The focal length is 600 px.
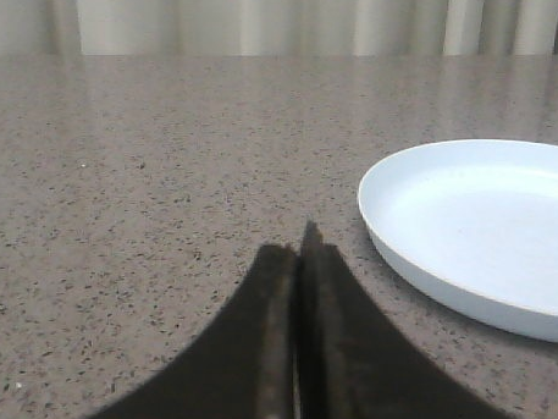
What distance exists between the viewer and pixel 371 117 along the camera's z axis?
1.612 ft

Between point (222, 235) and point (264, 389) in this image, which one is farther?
point (222, 235)

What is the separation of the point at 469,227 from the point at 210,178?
0.160m

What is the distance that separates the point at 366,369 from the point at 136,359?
176 millimetres

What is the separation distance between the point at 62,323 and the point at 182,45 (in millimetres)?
508

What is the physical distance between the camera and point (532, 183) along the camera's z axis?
370 mm

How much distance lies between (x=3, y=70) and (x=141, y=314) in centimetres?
46.2

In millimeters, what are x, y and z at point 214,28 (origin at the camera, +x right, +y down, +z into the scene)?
(-76, -210, 686)

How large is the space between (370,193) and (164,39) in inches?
17.75

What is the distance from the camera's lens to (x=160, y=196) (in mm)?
360

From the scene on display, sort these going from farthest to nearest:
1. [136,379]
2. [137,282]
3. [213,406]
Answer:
1. [137,282]
2. [136,379]
3. [213,406]

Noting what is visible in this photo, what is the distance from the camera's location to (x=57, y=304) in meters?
0.267

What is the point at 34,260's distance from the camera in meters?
0.298

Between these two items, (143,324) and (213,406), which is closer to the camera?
(213,406)

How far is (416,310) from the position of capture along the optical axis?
10.36 inches

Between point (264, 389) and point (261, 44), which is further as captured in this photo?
point (261, 44)

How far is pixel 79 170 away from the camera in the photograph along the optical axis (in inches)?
15.53

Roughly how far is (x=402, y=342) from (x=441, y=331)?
0.176 m

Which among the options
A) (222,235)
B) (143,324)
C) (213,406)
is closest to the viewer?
(213,406)

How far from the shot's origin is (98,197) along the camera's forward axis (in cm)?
35.8

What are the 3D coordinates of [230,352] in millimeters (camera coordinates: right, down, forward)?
(-6, 18, 80)

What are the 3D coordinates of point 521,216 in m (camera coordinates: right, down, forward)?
(0.137, 0.004, 0.336)

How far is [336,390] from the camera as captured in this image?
0.076 metres
